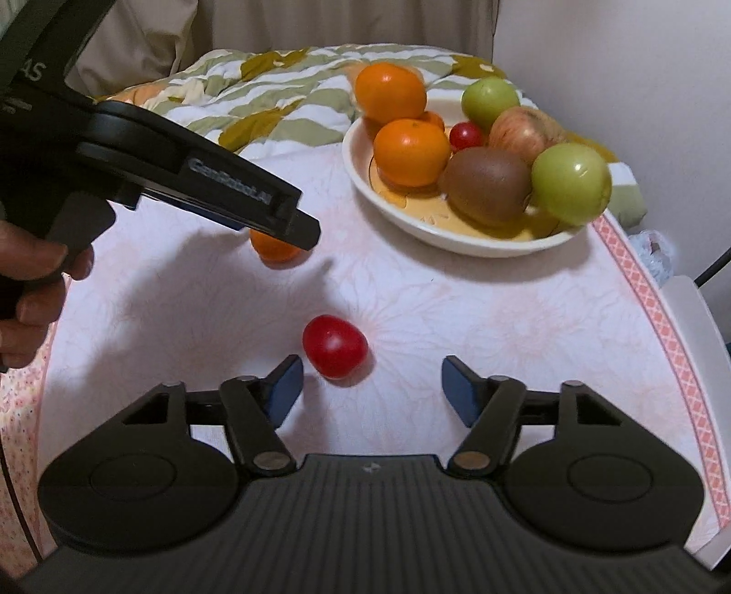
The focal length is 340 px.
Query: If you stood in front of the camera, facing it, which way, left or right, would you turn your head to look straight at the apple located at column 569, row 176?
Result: left
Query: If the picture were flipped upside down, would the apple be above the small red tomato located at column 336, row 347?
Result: no
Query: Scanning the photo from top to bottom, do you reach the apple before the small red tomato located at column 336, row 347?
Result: yes
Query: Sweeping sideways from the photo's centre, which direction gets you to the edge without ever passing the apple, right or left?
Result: left
